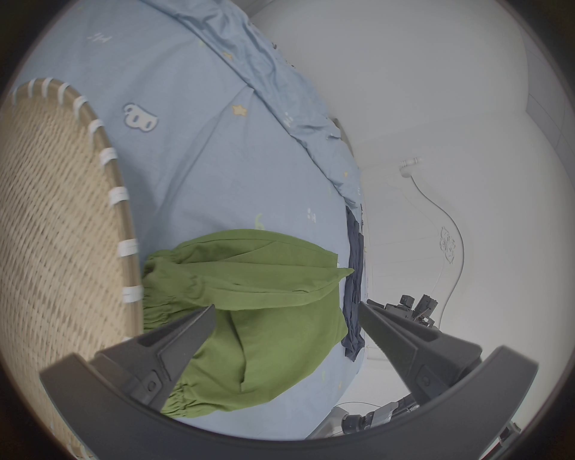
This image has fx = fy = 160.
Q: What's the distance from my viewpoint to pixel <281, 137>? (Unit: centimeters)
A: It's roughly 36.2 cm from the lens.
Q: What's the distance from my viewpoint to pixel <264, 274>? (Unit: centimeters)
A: It's roughly 19.9 cm from the lens.
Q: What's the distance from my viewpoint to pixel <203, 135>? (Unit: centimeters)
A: It's roughly 18.7 cm from the lens.
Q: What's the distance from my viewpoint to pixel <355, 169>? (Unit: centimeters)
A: It's roughly 79.2 cm from the lens.
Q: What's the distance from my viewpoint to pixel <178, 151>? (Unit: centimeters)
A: It's roughly 15.6 cm from the lens.
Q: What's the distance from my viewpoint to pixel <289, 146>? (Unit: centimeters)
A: It's roughly 38.9 cm from the lens.
